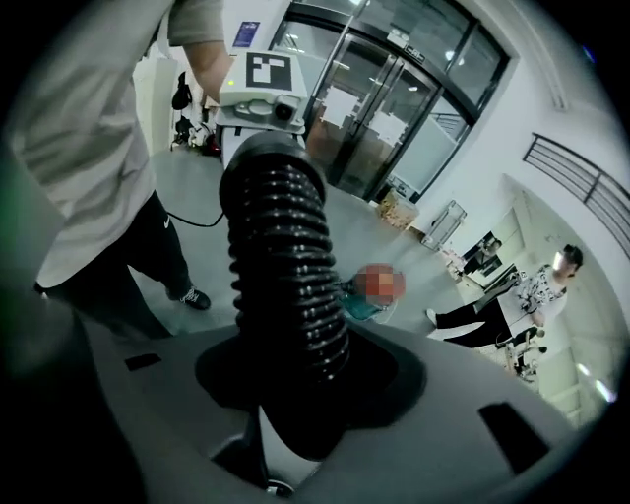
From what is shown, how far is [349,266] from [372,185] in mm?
2010

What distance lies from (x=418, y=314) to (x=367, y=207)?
2058 millimetres

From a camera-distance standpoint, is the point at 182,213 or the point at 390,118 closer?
the point at 182,213

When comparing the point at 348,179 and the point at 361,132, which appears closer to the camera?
the point at 361,132

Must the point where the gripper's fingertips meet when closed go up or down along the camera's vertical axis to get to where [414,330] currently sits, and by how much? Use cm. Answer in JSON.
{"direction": "down", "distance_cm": 80.1}

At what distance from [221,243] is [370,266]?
1121 mm

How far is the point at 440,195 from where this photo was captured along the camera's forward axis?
2.256m

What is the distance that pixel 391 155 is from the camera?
2.210 meters

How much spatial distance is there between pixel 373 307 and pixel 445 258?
3.668 m

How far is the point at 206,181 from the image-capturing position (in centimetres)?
149.0

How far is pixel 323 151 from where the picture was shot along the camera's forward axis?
2.342 metres

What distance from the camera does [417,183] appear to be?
2.519 meters

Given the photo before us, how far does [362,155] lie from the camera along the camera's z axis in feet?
7.485

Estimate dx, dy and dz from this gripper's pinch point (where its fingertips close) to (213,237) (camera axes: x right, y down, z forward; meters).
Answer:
(-0.788, -0.128, 0.970)

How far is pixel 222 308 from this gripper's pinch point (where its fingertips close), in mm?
924

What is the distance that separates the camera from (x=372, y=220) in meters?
2.426

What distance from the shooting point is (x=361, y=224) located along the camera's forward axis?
7.102ft

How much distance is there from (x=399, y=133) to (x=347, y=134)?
0.881 meters

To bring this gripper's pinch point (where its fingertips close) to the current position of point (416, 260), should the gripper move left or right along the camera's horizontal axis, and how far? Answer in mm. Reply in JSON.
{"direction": "right", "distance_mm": 1787}

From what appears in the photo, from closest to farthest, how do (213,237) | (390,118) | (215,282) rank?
(215,282) < (213,237) < (390,118)

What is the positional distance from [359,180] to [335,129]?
1023 mm

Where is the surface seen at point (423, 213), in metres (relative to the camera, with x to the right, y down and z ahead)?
(2.294, -0.693, 2.590)

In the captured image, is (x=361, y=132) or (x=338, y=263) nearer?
(x=338, y=263)

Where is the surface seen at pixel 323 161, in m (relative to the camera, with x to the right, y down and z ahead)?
(0.213, -1.543, 2.483)

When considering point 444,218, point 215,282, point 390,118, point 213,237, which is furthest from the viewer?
point 444,218

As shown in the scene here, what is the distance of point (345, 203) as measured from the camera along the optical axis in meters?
2.434

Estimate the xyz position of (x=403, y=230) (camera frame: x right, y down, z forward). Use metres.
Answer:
(1.864, -0.329, 2.750)
